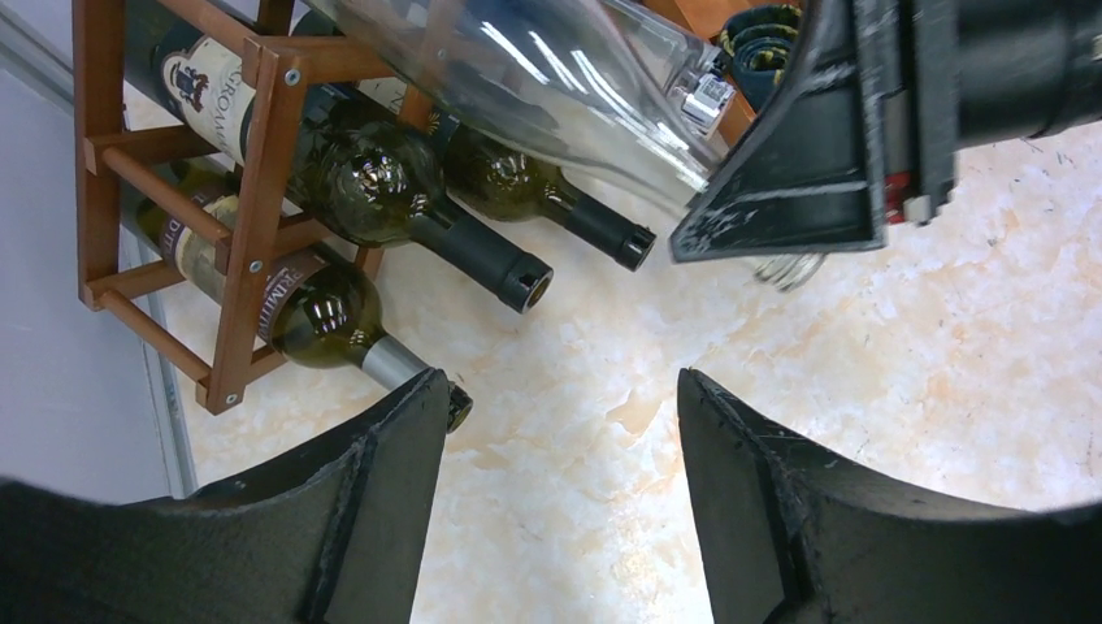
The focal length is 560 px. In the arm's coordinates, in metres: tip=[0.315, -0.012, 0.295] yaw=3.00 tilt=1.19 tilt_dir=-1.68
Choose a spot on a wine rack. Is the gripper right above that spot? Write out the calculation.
Wine rack: at (260, 196)
Where the gripper would land: (589, 459)
Gap right in the image: about -0.153 m
Gap up in the image: about 0.110 m
Image right, in the arm's axes = (cos(yaw), sin(yaw)) = (cos(3.00), sin(3.00)) = (-0.990, 0.141)
Image up, in the arm's axes = (-sin(yaw), cos(yaw)) = (-0.141, -0.990)
Move = gap right * image right + gap up * image up = -0.153 * (-0.990, 0.141) + 0.110 * (-0.141, -0.990) = (0.136, -0.130) m
New position = tip + move = (0.315, -0.012) + (0.136, -0.130) = (0.451, -0.142) m
Distance to move = sqrt(0.136^2 + (-0.130)^2) = 0.188 m
Lined up (within 0.02 m)? 0.188 >= 0.02, so no
